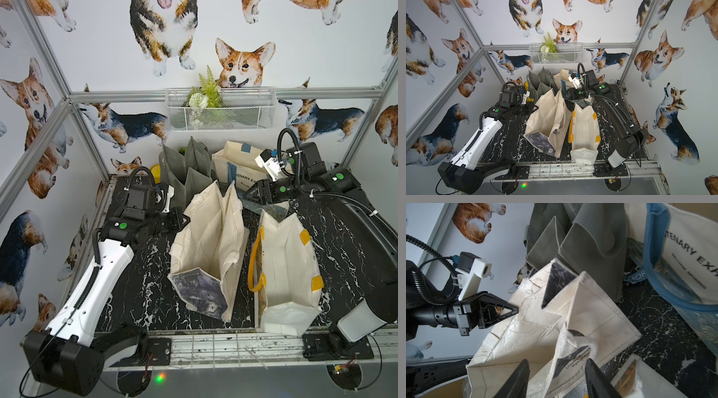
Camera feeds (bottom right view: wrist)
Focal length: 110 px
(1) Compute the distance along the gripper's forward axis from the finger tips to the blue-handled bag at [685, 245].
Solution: 13.5 centimetres
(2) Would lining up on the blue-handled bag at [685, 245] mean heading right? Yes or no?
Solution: yes
